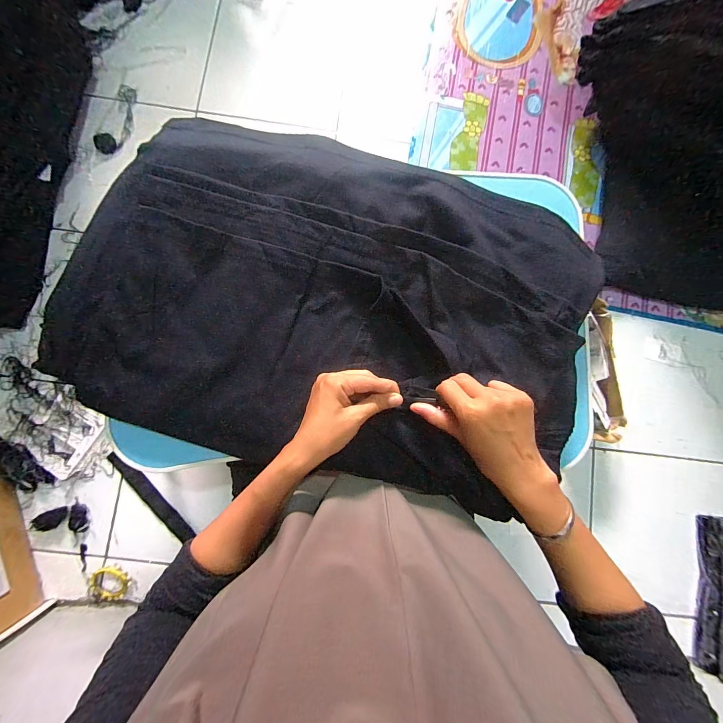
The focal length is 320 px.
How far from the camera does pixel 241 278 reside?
0.37 metres

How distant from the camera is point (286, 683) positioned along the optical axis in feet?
0.52

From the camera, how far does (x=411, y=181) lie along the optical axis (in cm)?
38.7

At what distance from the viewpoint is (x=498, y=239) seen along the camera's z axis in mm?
380

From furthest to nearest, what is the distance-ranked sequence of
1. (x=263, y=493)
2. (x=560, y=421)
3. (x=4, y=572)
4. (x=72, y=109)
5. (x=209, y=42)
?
(x=209, y=42) → (x=72, y=109) → (x=4, y=572) → (x=560, y=421) → (x=263, y=493)

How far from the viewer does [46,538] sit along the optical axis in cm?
55.5

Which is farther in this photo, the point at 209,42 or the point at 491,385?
the point at 209,42

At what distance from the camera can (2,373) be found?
579 millimetres

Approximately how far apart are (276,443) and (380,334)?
174 millimetres

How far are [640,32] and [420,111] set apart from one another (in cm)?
39.0

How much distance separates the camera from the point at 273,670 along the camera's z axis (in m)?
0.16

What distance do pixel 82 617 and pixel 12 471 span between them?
0.28 meters

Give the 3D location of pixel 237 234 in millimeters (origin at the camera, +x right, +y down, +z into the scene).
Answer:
(-147, -150, 374)

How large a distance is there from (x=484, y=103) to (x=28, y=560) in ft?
4.14

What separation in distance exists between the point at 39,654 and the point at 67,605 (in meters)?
0.11

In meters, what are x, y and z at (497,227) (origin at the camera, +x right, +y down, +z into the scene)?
(0.165, -0.161, 0.382)

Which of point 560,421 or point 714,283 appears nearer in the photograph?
point 560,421

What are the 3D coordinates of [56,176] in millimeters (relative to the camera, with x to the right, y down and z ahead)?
(-594, -360, 616)

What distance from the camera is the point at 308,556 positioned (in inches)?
9.05

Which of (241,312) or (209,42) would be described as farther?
(209,42)

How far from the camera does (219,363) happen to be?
1.217 feet

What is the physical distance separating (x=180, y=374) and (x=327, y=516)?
235 mm

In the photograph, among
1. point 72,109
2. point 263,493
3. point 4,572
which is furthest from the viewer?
point 72,109
